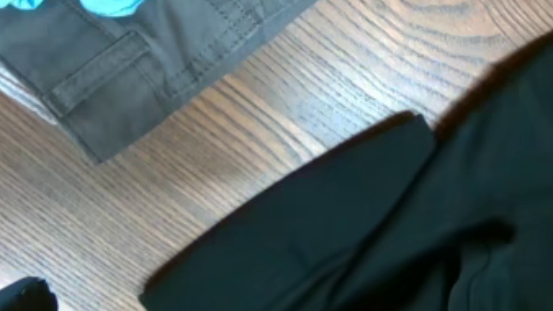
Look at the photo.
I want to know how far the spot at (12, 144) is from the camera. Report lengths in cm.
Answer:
29.6cm
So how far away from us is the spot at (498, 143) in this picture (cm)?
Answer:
31.7cm
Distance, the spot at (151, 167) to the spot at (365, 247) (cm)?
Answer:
13.2cm
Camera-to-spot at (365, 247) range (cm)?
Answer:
31.5cm
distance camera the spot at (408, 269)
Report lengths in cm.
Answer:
31.7cm
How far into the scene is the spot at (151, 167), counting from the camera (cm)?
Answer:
30.6cm
